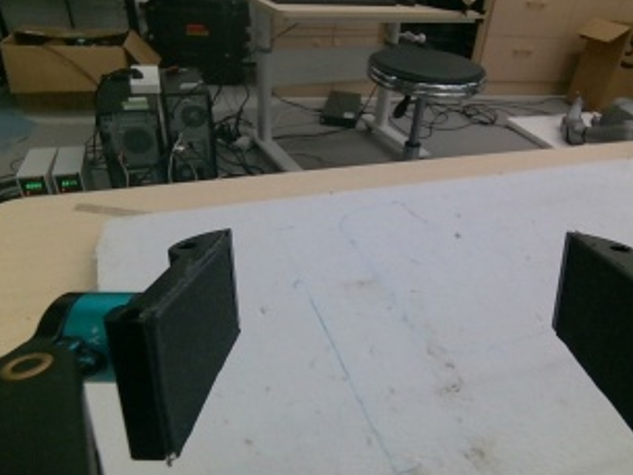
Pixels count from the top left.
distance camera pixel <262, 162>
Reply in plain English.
Roughly 1.89 m from the viewpoint.
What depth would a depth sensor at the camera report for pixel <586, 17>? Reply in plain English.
2.70 m, roughly.
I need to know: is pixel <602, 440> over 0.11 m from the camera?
Yes.
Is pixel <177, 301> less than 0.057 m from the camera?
No.
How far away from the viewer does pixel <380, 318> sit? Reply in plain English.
0.30 m or so.
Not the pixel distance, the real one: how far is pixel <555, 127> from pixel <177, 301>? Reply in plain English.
It comes to 2.83 m.
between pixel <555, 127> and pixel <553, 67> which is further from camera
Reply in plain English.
That would be pixel <553, 67>.
